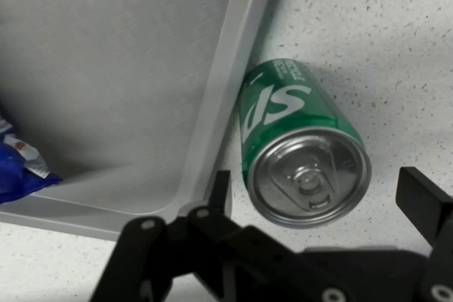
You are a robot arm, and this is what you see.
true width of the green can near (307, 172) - 4.9 cm
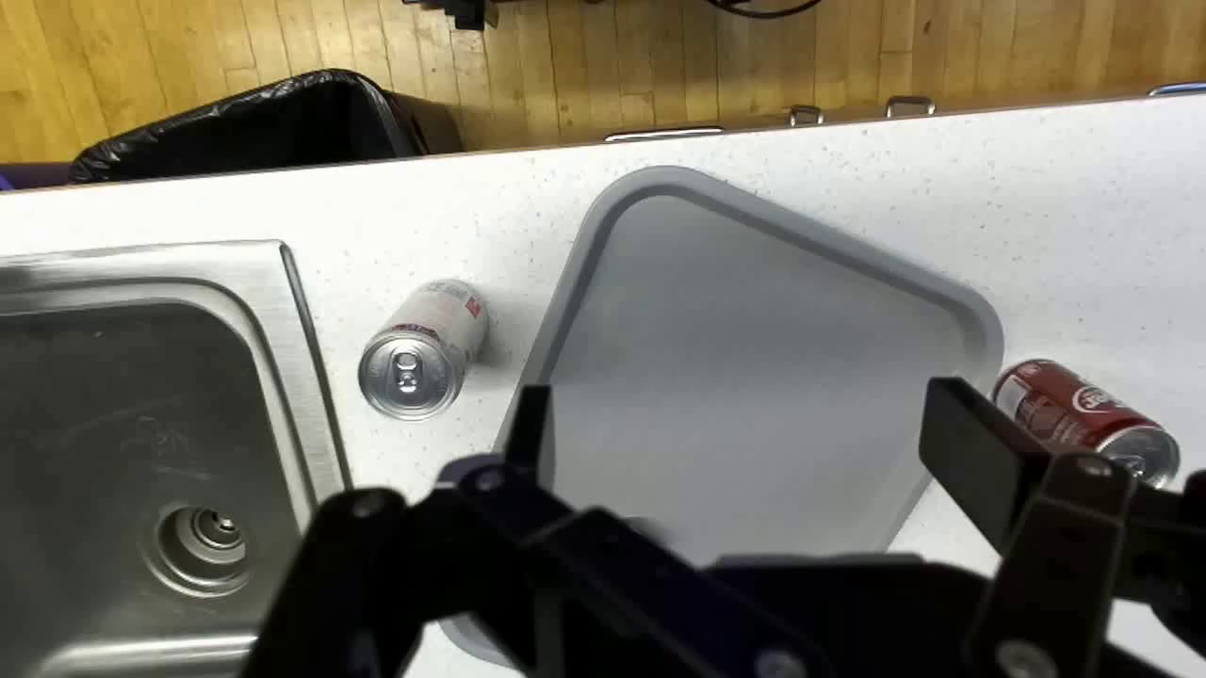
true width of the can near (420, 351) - 5.0 cm
